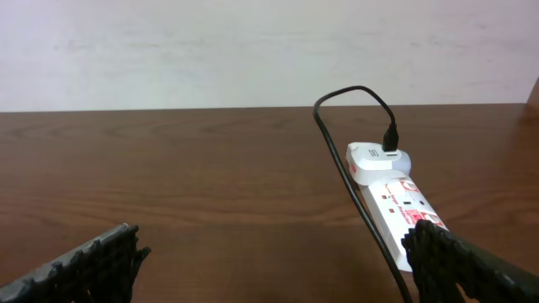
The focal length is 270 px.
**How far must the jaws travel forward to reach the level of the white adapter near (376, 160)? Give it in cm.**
about 23 cm

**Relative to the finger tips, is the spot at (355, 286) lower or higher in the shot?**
lower

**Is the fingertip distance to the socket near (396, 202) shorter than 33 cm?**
yes

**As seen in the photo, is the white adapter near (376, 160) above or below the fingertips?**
above

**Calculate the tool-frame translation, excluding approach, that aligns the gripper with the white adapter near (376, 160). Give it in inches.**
right: 5 in; down: 3 in

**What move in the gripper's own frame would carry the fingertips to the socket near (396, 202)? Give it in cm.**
right: 15 cm; down: 11 cm; forward: 19 cm

